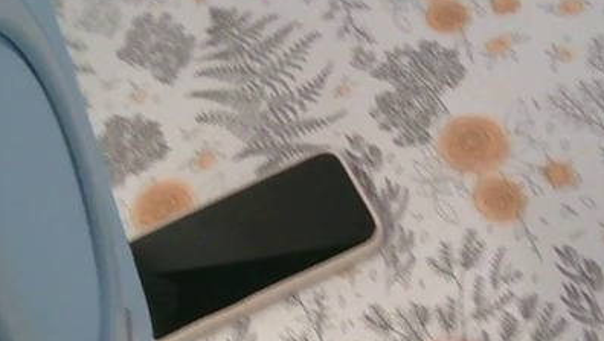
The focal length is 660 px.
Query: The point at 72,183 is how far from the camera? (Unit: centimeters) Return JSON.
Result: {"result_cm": 9.3}
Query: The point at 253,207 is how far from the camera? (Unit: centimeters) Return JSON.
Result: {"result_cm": 39.0}
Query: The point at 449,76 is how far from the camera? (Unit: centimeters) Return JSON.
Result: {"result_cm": 43.2}
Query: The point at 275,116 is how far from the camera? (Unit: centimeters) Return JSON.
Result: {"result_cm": 43.8}
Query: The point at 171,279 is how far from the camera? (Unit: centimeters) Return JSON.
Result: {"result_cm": 37.5}
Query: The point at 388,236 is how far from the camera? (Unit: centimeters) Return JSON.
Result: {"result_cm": 37.8}
